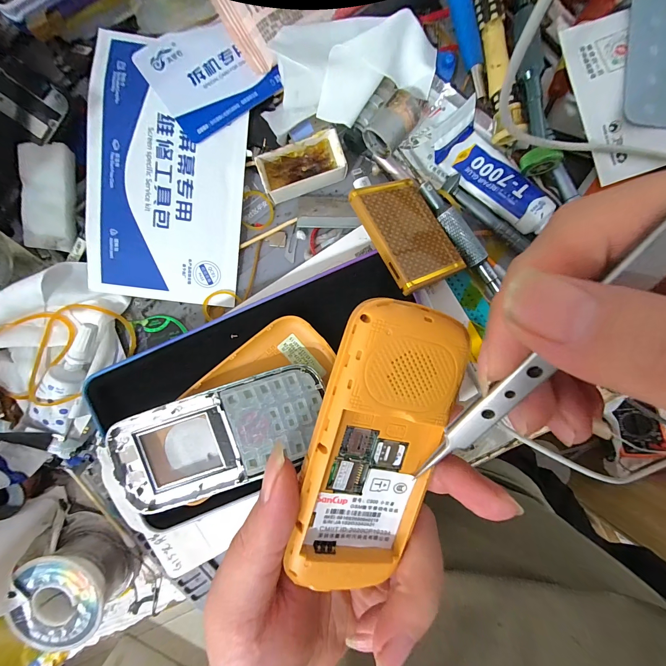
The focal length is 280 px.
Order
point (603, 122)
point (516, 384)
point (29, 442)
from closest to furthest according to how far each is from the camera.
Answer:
point (516, 384) → point (603, 122) → point (29, 442)

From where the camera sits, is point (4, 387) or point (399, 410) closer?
point (399, 410)

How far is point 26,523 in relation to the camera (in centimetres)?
16.3

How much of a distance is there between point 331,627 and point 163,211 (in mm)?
231

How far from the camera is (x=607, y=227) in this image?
6.7 cm

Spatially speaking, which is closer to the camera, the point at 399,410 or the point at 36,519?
the point at 399,410

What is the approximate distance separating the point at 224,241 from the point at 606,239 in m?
0.167

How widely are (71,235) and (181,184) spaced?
0.070 metres

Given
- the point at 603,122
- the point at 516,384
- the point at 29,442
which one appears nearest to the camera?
the point at 516,384

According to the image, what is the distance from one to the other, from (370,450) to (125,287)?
0.167 m

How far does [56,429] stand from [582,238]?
25.5cm

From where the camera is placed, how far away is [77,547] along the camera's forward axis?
0.581 ft

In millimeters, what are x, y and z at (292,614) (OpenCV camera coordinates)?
(-16, 109, 110)

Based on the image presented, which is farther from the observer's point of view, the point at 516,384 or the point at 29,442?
the point at 29,442

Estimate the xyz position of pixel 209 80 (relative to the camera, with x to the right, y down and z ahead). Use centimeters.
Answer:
(-6.8, -14.0, 15.7)

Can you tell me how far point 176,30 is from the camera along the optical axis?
0.507 feet

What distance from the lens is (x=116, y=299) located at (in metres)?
0.173

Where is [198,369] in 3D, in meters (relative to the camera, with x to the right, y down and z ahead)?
(-0.076, 0.021, 0.161)

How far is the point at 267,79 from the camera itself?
0.160 meters

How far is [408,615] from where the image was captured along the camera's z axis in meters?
0.107

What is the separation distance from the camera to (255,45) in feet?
0.507

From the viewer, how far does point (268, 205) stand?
0.175 metres

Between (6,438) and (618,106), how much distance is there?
0.373 metres
